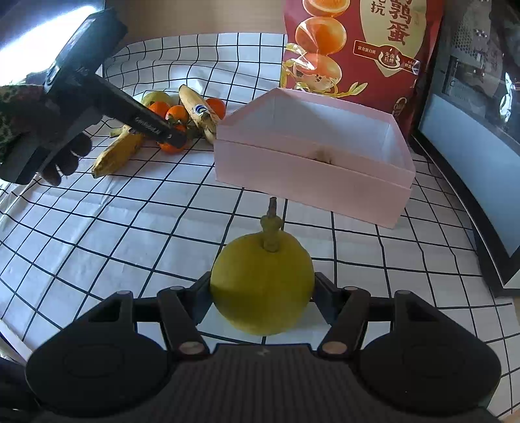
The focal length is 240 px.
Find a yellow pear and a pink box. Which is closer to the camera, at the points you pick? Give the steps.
Yellow pear: pixel (262, 286), depth ≈ 10.1 cm
Pink box: pixel (312, 169), depth ≈ 21.5 cm
Compare the depths: 10.1 < 21.5
Closer: yellow pear
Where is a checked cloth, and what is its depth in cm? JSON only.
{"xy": [129, 227], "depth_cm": 20.6}
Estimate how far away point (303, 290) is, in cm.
10.6
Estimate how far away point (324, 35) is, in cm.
29.7
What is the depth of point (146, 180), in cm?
26.3
